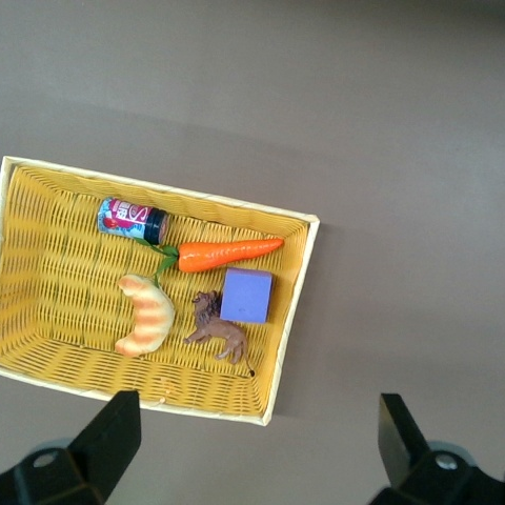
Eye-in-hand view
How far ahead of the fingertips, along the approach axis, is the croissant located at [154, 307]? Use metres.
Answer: 0.375 metres
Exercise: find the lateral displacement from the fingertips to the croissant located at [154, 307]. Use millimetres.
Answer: Left 167 millimetres
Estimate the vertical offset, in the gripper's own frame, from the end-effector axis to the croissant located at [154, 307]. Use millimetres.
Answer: Down 55 millimetres
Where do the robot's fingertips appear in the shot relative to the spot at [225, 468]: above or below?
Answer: Above
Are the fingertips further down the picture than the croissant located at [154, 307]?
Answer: Yes
